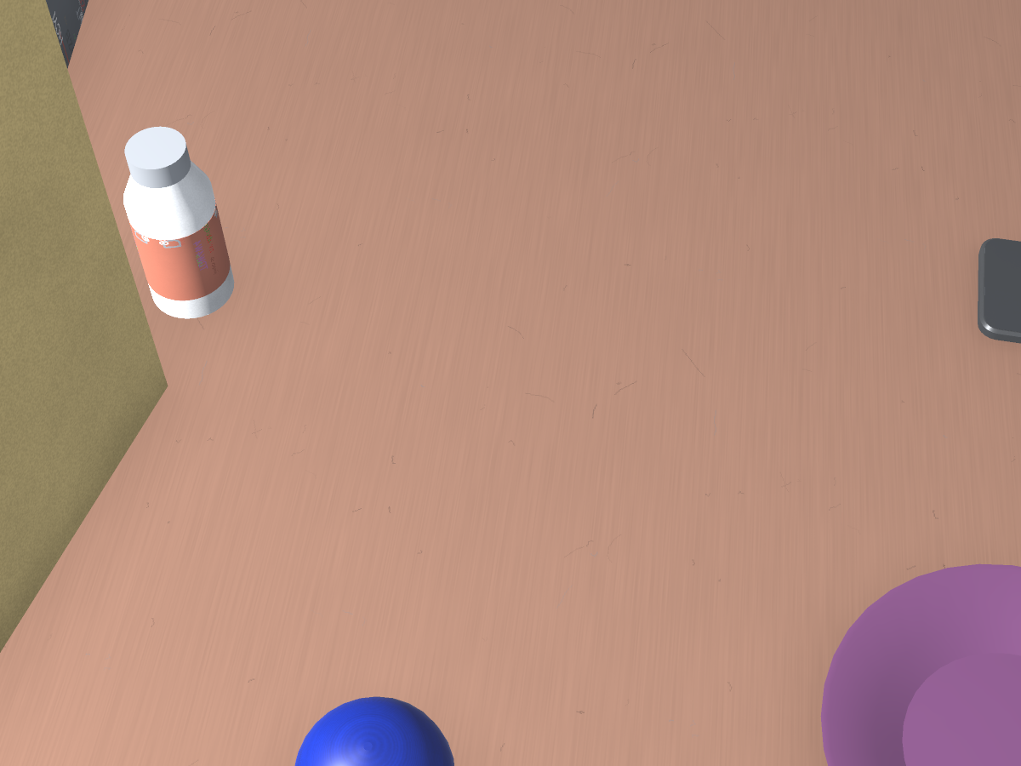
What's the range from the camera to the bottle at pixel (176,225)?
75.0 cm
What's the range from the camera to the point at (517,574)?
71.1 cm
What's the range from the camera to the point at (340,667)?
68.2 cm
